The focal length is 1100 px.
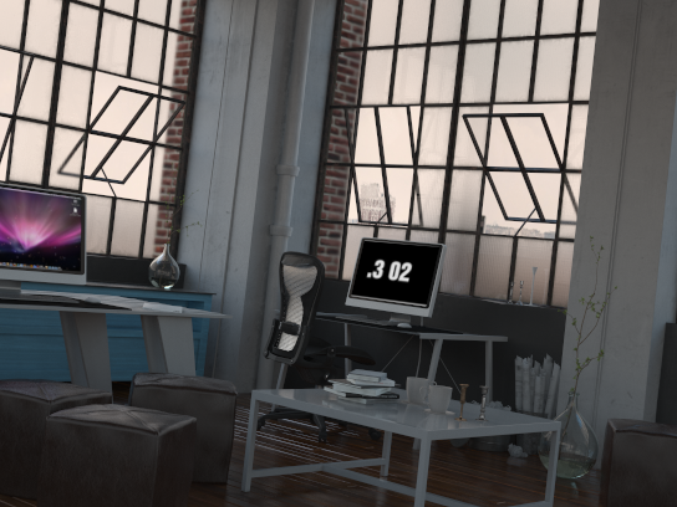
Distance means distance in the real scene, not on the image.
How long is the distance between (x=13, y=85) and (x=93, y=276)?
58.3 inches

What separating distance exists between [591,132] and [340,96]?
2449 millimetres

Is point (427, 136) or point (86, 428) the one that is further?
point (427, 136)

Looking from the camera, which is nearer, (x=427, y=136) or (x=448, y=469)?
(x=448, y=469)

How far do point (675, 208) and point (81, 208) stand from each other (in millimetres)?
3402

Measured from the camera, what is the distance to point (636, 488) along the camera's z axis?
5.28 meters

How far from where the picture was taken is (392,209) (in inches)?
327

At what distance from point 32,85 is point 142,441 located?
14.6 feet

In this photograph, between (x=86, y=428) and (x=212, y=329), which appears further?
(x=212, y=329)

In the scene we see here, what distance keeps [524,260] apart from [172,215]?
289cm

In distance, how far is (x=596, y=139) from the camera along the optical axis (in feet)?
22.0

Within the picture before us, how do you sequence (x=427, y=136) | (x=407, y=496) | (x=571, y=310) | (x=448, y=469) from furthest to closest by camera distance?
(x=427, y=136), (x=571, y=310), (x=448, y=469), (x=407, y=496)

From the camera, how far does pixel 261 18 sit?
8276 mm

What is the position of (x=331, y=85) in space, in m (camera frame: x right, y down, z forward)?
(-0.05, -1.32, 8.63)

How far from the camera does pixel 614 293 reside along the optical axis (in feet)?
21.5

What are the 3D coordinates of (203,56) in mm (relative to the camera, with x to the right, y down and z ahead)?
(-1069, -1562, 8694)

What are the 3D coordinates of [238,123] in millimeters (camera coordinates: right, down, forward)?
(-762, -989, 8360)

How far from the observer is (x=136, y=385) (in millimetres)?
4876

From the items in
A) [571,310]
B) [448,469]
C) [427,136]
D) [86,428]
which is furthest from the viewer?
[427,136]

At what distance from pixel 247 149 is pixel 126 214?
3.43 ft

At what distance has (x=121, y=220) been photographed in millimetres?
8320

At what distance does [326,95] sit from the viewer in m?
8.64

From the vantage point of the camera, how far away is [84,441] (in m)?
3.91
